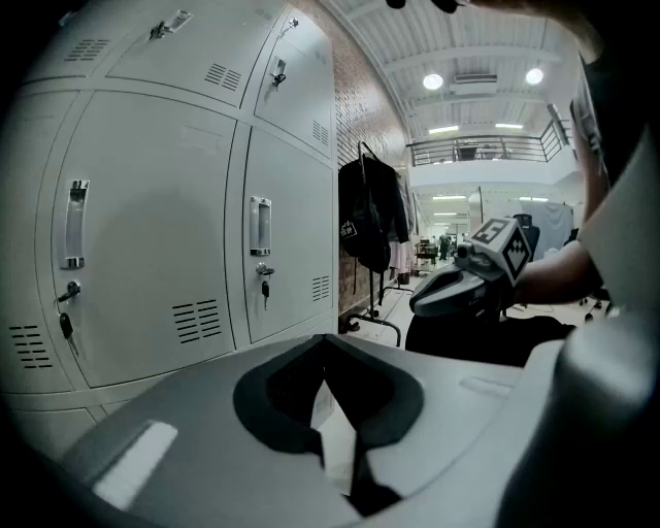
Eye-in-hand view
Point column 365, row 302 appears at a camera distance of 190.5 cm.
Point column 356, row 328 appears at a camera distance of 147.8 cm.
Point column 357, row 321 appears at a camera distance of 159.2 cm.
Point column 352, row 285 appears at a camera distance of 150.8 cm.
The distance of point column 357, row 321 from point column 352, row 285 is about 42.1 cm.
